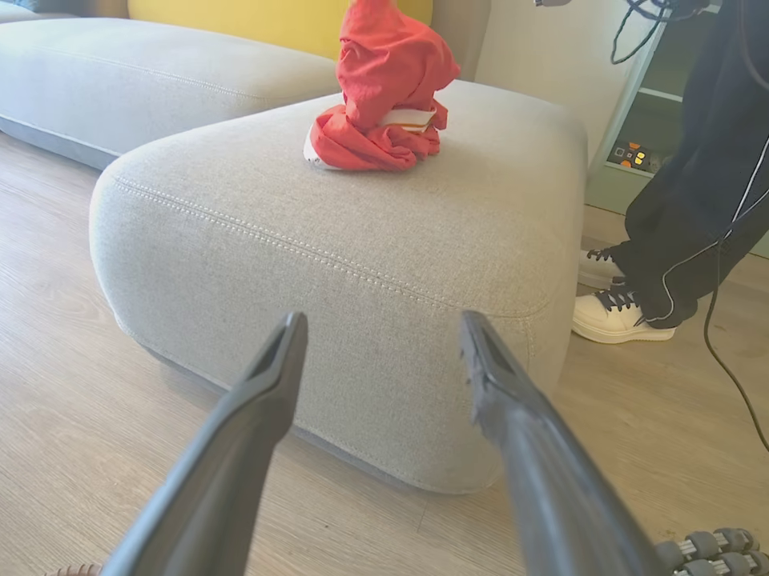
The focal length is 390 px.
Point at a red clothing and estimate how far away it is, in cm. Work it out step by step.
Position in the image: (377, 120)
Edge pixels: (336, 76), (446, 111)
Span in the image = √((446 - 336)² + (111 - 76)²) = 115 px
True span ≈ 13.1 cm
Depth = focal length · true span / span in the image = 390 · 13.1 / 115 = 44.4 cm
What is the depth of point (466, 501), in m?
0.534
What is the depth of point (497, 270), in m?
0.353
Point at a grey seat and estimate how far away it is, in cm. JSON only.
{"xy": [334, 239], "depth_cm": 36.0}
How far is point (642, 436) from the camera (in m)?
0.682
